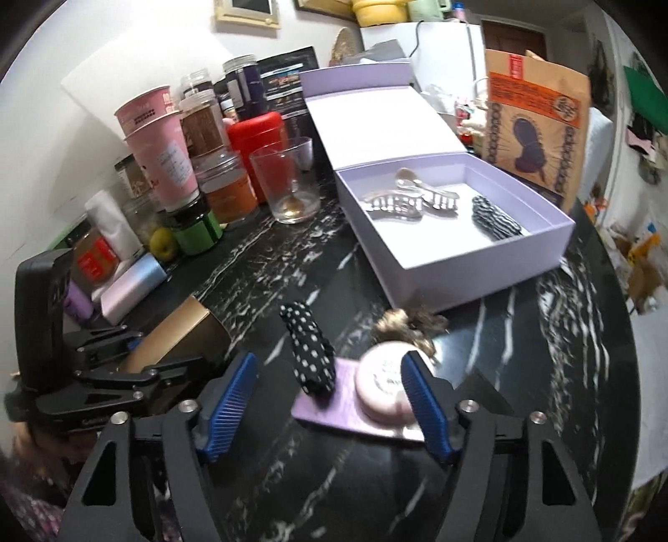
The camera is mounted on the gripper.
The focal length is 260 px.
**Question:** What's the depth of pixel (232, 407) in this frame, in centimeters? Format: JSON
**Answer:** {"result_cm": 8.5}

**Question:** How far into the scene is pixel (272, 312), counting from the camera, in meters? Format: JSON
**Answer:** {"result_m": 0.245}

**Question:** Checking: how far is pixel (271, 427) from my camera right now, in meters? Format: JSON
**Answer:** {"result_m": 0.162}

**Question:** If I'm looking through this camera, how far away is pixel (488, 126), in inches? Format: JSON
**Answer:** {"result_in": 10.5}

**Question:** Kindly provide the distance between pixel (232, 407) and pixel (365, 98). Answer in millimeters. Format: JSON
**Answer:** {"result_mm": 498}

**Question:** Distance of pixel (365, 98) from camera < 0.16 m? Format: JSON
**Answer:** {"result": false}

